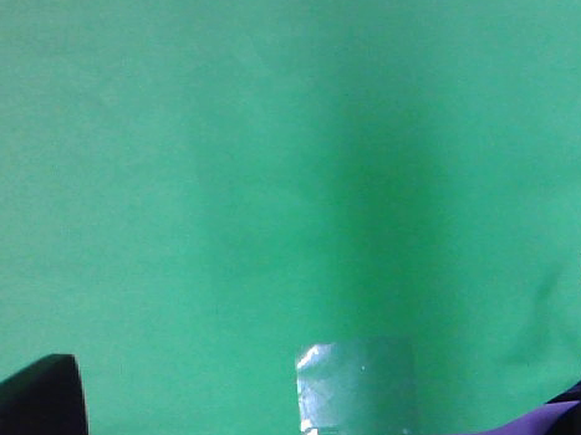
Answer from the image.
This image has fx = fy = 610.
<question>Lateral offset direction of the green cloth seen at [212, 172] relative to the TCP: left or right?</question>
<answer>left</answer>
<question>what depth is the green cloth seen at [212, 172] at
I need it in cm.</question>
<answer>31.5</answer>
